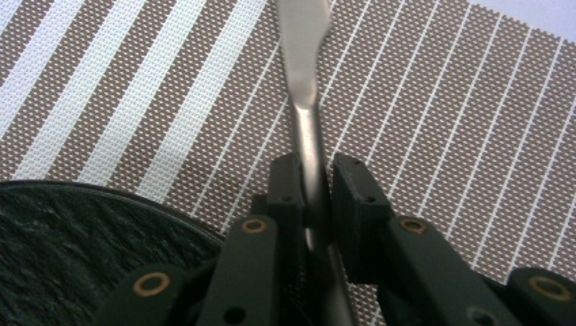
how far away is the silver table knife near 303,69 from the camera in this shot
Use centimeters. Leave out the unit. 11.4
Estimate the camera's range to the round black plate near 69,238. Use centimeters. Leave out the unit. 9.0
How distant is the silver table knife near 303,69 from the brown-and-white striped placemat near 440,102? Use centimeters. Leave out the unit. 5.5
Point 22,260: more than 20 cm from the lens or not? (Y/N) N
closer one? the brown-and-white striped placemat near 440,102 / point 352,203 point 352,203
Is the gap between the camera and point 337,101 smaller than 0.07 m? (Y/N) N
